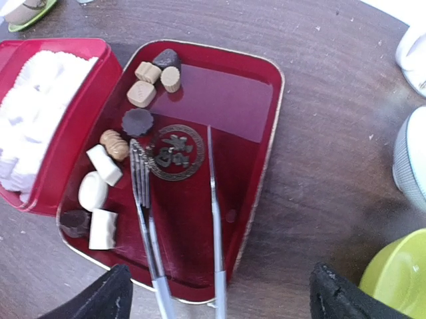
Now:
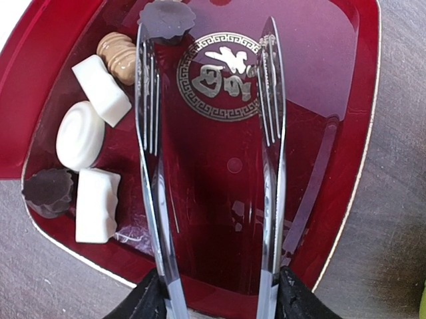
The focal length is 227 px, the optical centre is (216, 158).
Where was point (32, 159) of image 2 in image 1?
[64, 203]
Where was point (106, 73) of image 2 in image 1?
[106, 155]
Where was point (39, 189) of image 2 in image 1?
[69, 220]
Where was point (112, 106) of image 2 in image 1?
[111, 174]
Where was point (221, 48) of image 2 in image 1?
[171, 136]
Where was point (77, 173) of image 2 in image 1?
[91, 212]
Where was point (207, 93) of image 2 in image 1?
[163, 164]
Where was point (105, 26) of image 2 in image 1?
[103, 126]
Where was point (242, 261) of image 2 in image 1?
[188, 264]
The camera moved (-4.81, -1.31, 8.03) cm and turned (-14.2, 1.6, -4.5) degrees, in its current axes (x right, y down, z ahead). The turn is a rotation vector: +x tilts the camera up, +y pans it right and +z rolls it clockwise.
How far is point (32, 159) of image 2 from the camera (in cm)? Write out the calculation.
Same point in image 1: (64, 203)
Lens distortion: too large to triangulate
Depth ≈ 9.6 cm
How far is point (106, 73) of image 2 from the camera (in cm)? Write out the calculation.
Same point in image 1: (106, 155)
Lens distortion: too large to triangulate
Depth ≈ 9.9 cm
